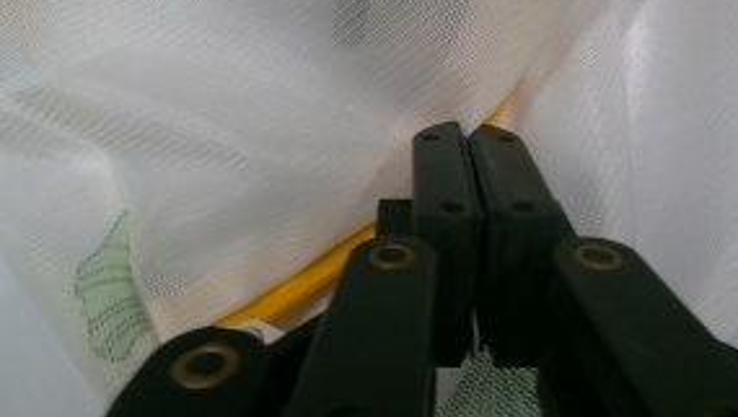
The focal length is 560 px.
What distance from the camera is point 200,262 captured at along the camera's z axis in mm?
112

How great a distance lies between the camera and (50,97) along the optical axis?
0.110m

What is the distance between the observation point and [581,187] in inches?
4.14

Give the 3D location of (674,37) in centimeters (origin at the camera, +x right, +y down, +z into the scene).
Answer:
(6.4, -3.6, 10.9)

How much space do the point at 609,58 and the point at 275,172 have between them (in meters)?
0.070

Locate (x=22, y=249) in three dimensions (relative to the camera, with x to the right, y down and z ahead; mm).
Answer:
(-68, 8, 118)

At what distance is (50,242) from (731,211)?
0.128 m

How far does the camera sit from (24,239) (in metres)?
0.115

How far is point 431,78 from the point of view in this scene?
4.29 inches

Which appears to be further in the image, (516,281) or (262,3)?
(262,3)

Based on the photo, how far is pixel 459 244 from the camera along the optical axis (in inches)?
3.03

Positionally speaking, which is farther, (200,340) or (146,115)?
(146,115)

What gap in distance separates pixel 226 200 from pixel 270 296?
2.0cm

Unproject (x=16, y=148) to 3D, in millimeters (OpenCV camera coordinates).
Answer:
(-65, -11, 110)

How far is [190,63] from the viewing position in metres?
0.109

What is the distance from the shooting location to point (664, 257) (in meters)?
0.104

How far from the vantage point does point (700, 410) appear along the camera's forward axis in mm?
47

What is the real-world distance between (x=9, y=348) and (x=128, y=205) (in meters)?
0.039

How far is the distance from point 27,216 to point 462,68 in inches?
3.41

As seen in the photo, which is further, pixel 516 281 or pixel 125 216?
pixel 125 216

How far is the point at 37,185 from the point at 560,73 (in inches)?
4.00
